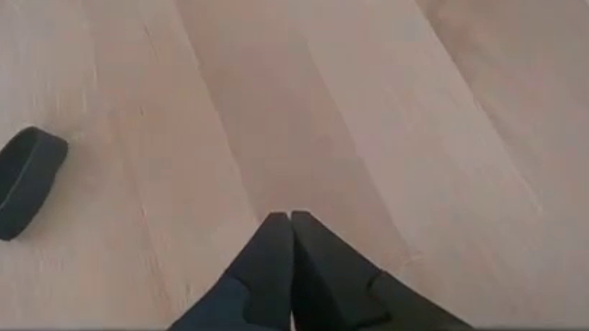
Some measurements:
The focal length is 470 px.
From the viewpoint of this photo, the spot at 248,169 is 193 mm away.
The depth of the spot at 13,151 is 203 mm.
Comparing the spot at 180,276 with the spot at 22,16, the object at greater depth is the spot at 22,16.
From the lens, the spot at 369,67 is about 191 mm away.
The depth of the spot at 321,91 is 193 mm.
